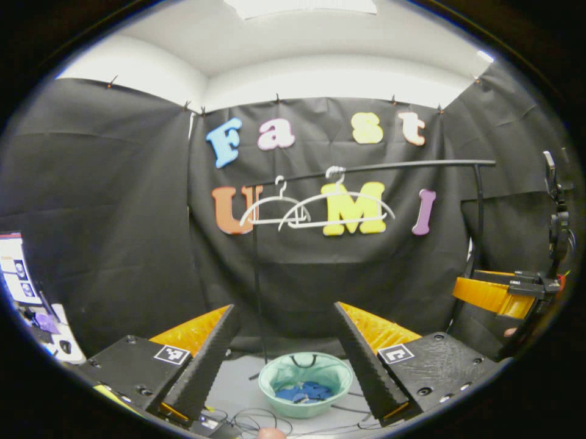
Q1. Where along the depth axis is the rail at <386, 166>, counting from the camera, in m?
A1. Roughly 0.459 metres.

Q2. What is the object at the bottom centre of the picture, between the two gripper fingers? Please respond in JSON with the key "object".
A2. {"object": "basket"}

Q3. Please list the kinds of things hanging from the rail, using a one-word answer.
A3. Hangers

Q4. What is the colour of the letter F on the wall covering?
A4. Blue

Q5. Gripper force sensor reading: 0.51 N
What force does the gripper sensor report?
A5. 0.51 N

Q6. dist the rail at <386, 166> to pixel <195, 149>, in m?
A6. Roughly 1.124 metres in a straight line.

